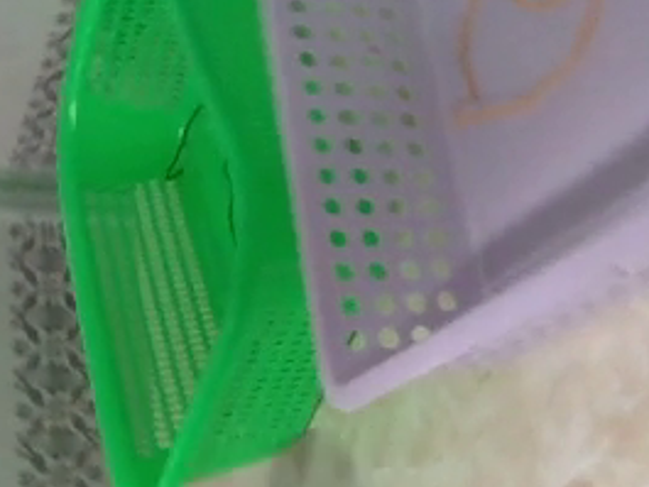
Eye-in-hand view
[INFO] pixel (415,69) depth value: 17.9 inches.
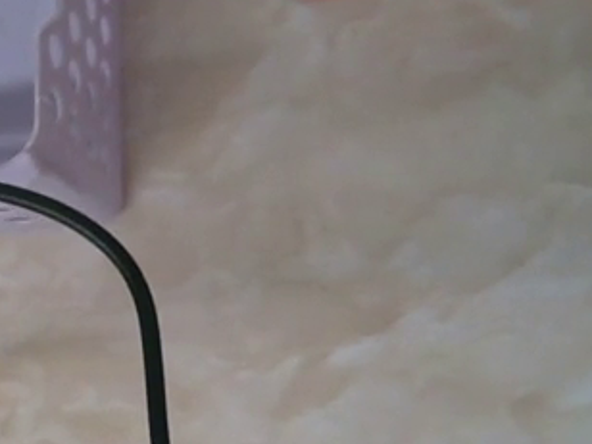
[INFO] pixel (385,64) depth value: 10.2 inches.
